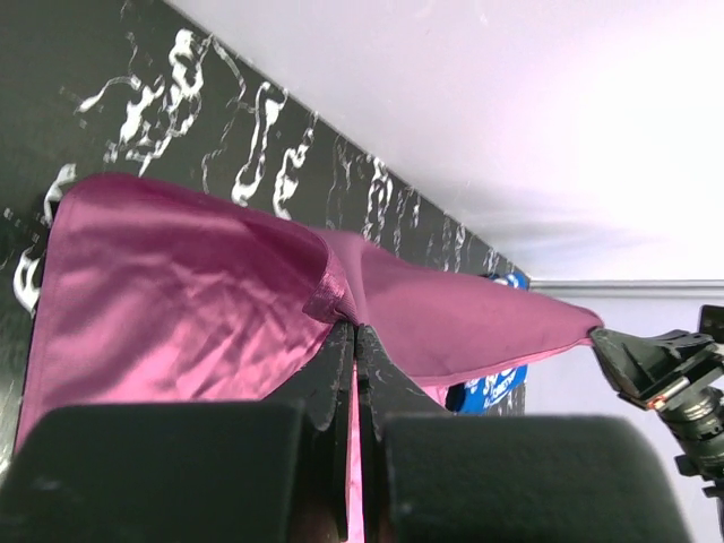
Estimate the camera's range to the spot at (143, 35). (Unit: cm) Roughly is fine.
Roughly 27 cm.
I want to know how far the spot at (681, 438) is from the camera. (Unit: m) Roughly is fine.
Maybe 0.47 m.
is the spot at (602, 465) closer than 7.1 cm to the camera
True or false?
true
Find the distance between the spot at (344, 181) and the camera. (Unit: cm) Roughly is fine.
Somewhere near 43 cm.
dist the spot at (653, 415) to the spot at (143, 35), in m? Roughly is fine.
About 0.96 m.
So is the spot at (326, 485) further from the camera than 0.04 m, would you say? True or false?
true
